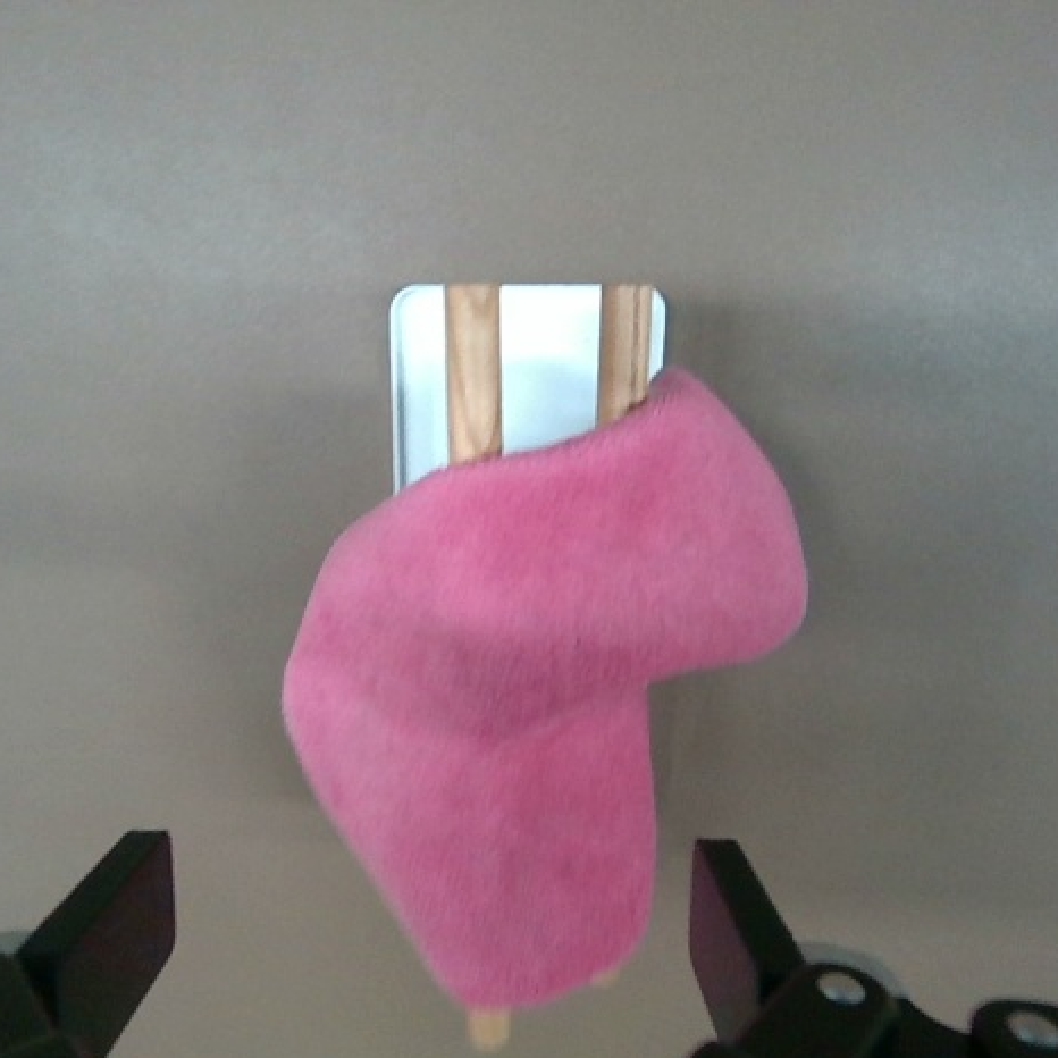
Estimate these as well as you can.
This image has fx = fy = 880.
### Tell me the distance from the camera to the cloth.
0.248 m

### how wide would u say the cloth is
0.177 m

